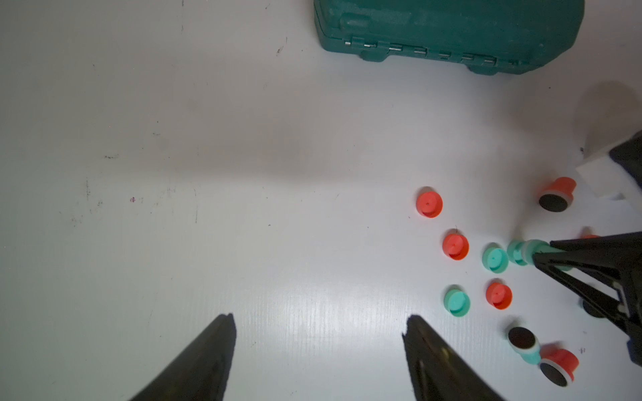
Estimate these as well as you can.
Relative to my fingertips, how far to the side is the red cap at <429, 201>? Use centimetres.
11.8 centimeters to the right.

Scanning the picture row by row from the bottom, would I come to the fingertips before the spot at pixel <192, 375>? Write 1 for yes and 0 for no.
0.

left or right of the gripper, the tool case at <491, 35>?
Right.

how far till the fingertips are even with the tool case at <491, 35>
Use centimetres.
17.5 centimeters.

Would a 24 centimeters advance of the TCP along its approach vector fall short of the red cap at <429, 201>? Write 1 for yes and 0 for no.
0

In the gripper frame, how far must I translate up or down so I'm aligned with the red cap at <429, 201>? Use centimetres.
2.3 centimeters down.

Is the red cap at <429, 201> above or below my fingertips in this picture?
Above.

